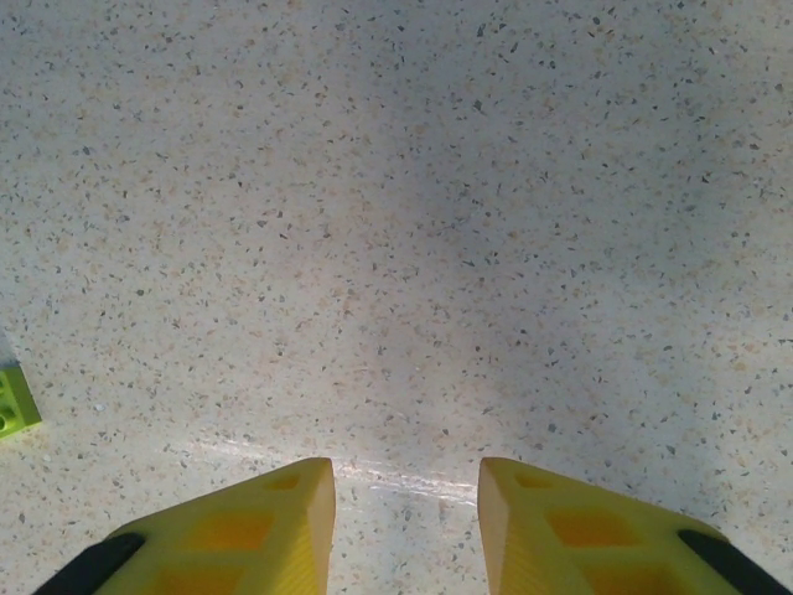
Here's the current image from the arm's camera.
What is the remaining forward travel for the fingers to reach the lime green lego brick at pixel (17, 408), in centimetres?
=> Around 12.1 cm to go.
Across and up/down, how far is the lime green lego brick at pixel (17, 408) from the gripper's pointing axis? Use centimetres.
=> Move the gripper 19.0 cm left and 8.0 cm down.
